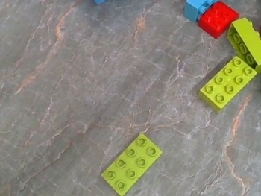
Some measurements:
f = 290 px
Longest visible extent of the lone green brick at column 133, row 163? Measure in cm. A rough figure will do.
6 centimeters
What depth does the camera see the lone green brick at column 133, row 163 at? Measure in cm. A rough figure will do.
32 centimeters
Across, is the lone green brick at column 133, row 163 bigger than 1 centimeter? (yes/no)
yes
